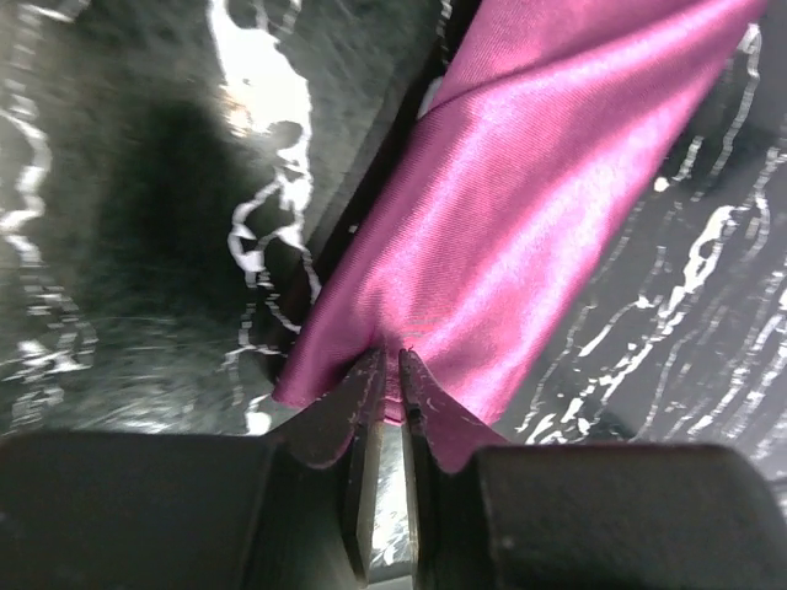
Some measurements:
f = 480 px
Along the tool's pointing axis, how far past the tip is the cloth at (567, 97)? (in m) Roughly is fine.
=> 0.05 metres
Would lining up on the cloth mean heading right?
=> yes
